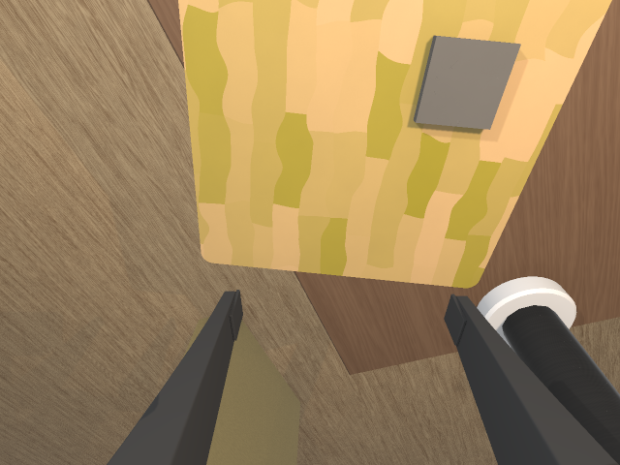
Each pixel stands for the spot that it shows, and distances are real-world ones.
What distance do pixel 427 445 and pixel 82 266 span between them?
217.2cm

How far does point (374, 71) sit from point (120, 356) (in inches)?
77.79

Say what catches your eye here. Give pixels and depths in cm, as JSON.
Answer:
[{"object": "tile", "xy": [464, 81], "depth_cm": 23.8}]

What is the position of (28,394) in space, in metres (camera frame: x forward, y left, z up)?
(1.974, 1.635, -0.943)

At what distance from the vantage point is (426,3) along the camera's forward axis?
22.1 cm

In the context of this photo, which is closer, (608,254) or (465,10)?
(465,10)

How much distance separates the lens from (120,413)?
6.704 feet

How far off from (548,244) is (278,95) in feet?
0.911

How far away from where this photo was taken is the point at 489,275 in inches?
13.28

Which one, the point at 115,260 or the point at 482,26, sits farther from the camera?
the point at 115,260

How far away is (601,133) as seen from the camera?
261 millimetres

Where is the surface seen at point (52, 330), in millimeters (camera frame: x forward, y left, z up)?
(1670, 1264, -483)

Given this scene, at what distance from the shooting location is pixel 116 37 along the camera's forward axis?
3.225ft

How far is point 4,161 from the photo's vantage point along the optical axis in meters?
1.201

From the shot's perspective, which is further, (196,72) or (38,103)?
(38,103)

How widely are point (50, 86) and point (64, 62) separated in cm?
9.8

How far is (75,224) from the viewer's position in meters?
1.332

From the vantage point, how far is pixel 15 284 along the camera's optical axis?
4.967ft
